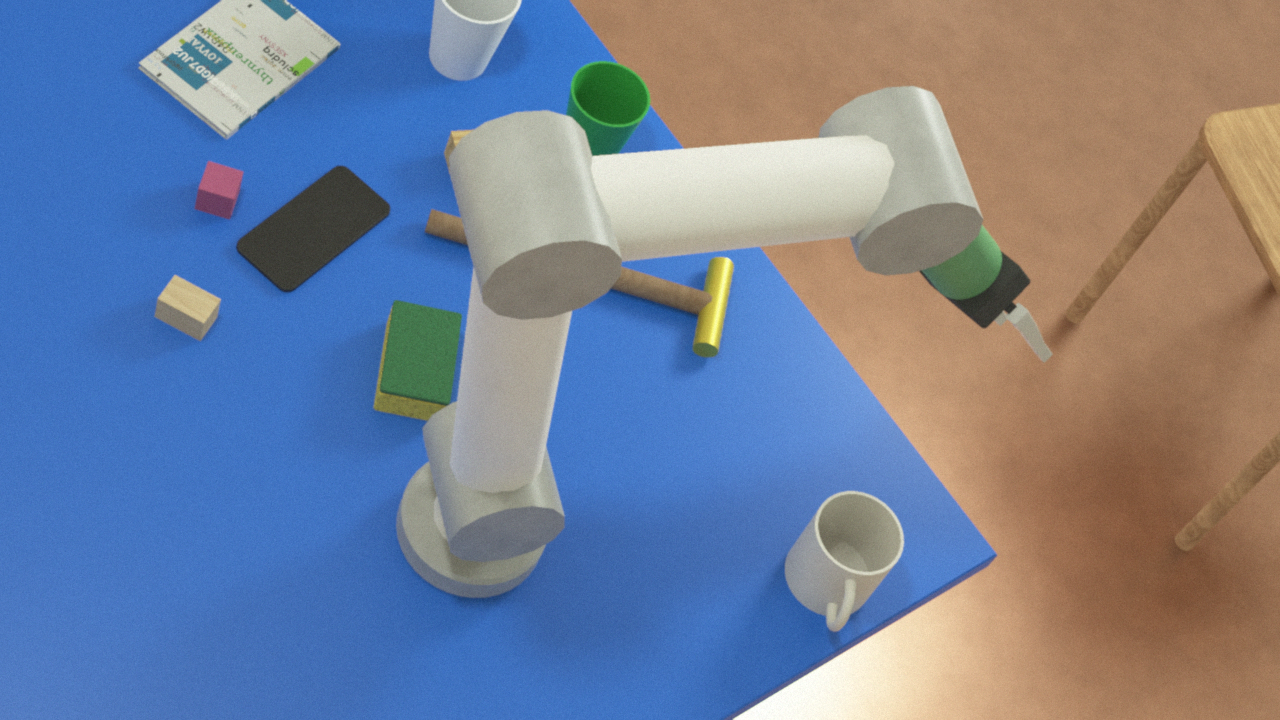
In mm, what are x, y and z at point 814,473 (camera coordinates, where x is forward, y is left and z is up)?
(2365, -175, -114)

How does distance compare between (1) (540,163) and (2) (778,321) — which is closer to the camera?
(1) (540,163)

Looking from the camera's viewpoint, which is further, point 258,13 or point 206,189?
point 258,13

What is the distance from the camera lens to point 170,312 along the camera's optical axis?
2.242 meters

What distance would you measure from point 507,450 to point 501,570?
0.206 meters

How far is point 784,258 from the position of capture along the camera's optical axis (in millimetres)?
3377

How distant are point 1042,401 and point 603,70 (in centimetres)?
115.7

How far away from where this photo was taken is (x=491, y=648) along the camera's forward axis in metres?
2.171

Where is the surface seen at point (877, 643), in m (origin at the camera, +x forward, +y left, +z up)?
(3.086, -0.311, -0.371)

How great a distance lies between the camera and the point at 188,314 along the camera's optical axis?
2233 mm

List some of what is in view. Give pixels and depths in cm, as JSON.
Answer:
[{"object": "book", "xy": [238, 60], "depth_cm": 243.2}, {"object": "sponge", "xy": [417, 360], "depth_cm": 226.4}]

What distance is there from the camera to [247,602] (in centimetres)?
213.1

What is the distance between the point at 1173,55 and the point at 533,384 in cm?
217.3

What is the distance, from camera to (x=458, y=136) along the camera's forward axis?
7.935ft

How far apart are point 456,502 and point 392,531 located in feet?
0.468

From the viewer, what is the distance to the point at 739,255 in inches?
97.77

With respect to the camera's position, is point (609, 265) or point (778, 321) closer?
point (609, 265)

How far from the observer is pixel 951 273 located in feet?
6.614
